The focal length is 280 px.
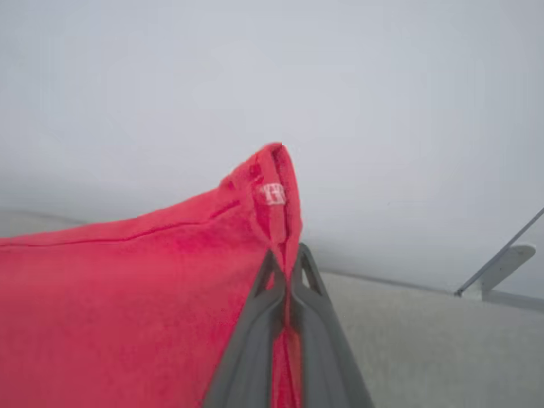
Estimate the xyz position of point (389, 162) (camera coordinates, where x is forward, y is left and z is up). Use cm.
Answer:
(30.4, -12.9, 4.5)

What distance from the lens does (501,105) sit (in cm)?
23.6

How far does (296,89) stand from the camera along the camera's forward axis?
0.858ft

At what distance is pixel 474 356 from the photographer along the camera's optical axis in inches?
9.28

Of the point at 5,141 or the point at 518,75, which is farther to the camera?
the point at 5,141

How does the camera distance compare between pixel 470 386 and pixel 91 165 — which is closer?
pixel 470 386

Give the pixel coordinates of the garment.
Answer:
(90, 306)

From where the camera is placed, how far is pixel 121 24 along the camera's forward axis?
0.794 feet

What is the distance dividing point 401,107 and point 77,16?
0.300 metres

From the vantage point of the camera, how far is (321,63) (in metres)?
0.240

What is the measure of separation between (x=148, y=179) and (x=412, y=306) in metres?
0.363

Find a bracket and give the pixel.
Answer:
(503,266)

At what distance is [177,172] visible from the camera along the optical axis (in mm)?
377

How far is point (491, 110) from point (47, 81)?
44.6cm

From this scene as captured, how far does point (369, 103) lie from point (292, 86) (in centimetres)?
7.4

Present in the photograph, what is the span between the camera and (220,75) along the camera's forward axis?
26.3 cm

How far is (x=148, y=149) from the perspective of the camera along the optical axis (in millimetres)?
357

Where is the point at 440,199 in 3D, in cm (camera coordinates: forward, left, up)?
(32.8, -20.1, 0.6)

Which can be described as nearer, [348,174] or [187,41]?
[187,41]
